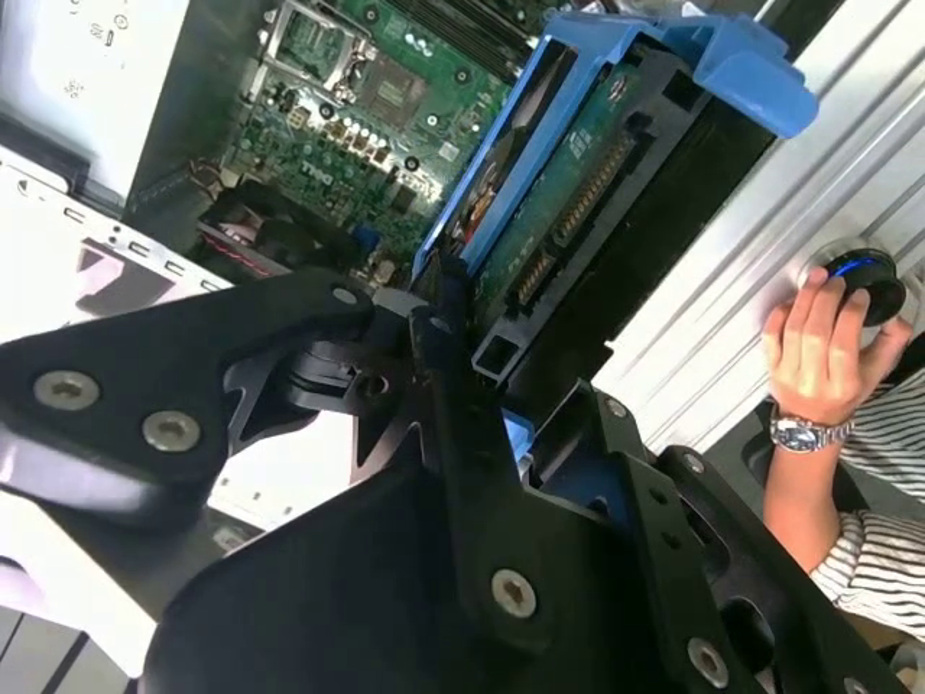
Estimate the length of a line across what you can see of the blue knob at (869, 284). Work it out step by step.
Real size ~ 6.3 cm
Opposite edges: (851, 251), (889, 319)
Size in the image = sqrt((889 - 851)**2 + (319 - 251)**2) = 78 px
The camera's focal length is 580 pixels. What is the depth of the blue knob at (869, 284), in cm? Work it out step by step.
Distance = focal length * real size / size in the image = 580 * 6.3 / 78 = 46.8 cm
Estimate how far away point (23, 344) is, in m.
0.068
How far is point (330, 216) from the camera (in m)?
0.473
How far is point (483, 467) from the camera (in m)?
0.080
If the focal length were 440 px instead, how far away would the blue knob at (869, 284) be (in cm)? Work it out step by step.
Distance = focal length * real size / size in the image = 440 * 6.3 / 78 = 35.5 cm
